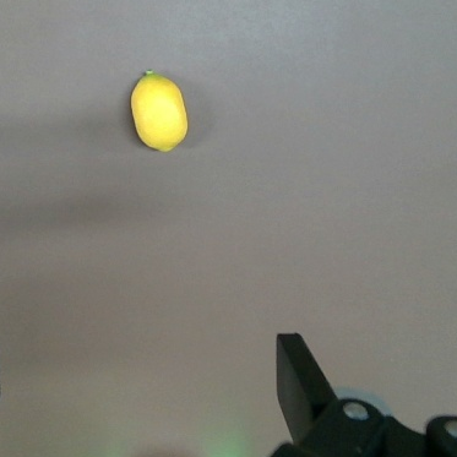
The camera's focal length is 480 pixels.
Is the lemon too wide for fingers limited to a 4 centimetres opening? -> Yep.
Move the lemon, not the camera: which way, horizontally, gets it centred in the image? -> right
